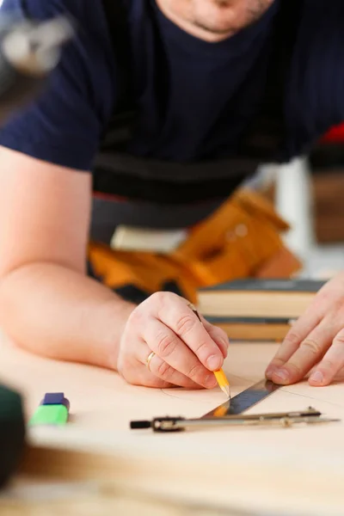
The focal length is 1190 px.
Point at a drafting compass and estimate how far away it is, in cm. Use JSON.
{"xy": [236, 415], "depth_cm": 102.7}
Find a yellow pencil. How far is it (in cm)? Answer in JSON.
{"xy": [220, 371], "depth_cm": 112.9}
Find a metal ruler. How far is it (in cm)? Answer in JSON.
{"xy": [244, 399], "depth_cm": 111.0}
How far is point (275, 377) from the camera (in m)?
1.182
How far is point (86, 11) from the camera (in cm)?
146.6
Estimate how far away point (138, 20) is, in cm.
149.2
